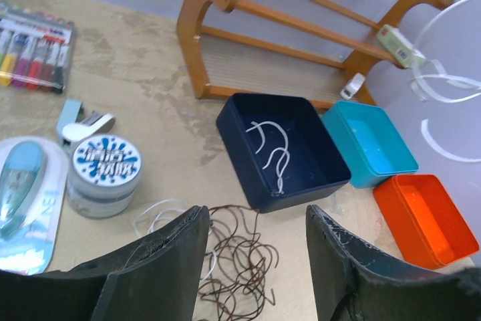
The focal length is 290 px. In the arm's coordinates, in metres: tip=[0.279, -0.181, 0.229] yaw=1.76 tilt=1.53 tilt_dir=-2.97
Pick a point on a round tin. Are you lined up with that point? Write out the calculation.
Round tin: at (105, 170)
Going straight down, the gripper lands at: (159, 306)
Offset right in the picture ≈ -0.090 m
Offset up in the picture ≈ 0.092 m
Picture right, in the arm's axes = (cos(yaw), sin(yaw)) = (cos(1.76), sin(1.76)) = (-0.188, 0.982)
Picture up, in the arm's axes = (-sin(yaw), cos(yaw)) = (-0.982, -0.188)
Move = offset right × picture right + offset up × picture up = -0.090 × (-0.188, 0.982) + 0.092 × (-0.982, -0.188) = (-0.073, -0.106) m
Target = tip + move = (0.279, -0.181) + (-0.073, -0.106) = (0.206, -0.287) m
Distance to move = √((-0.073)² + (-0.106)²) = 0.129 m
Lined up (within 0.02 m)? 0.129 ≥ 0.02, so no
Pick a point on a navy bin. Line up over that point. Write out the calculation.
Navy bin: at (317, 174)
Going straight down, the gripper lands at: (159, 306)
Offset right in the picture ≈ 0.225 m
Offset up in the picture ≈ 0.253 m
Picture right, in the arm's axes = (cos(yaw), sin(yaw)) = (cos(1.76), sin(1.76)) = (-0.188, 0.982)
Picture up, in the arm's axes = (-sin(yaw), cos(yaw)) = (-0.982, -0.188)
Move = offset right × picture right + offset up × picture up = 0.225 × (-0.188, 0.982) + 0.253 × (-0.982, -0.188) = (-0.291, 0.173) m
Target = tip + move = (0.279, -0.181) + (-0.291, 0.173) = (-0.012, -0.008) m
Distance to move = √((-0.291)² + 0.173²) = 0.339 m
Lined up already (within 0.02 m)? 0.339 ≥ 0.02, so no
